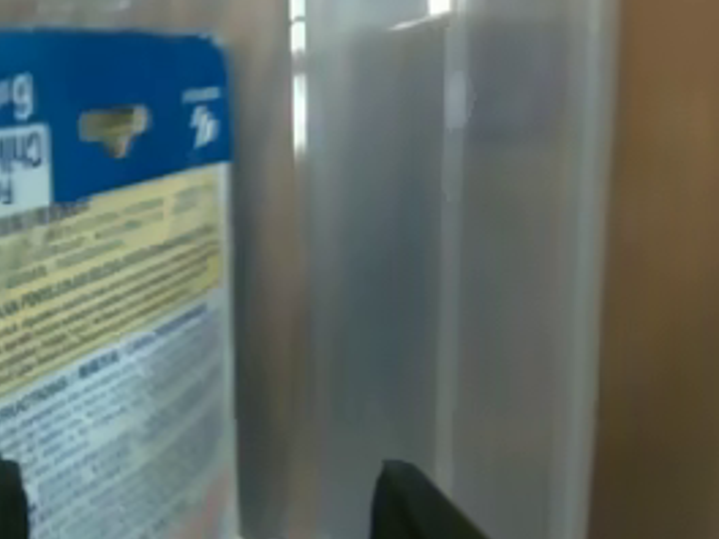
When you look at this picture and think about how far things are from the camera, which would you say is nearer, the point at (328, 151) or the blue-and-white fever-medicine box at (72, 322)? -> The blue-and-white fever-medicine box at (72, 322)
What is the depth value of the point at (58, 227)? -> 14.5 centimeters
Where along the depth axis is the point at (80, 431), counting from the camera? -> 15.6 centimeters
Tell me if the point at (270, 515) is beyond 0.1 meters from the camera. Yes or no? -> Yes
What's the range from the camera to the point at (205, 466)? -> 20.4 centimeters
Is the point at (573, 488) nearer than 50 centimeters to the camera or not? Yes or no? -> Yes
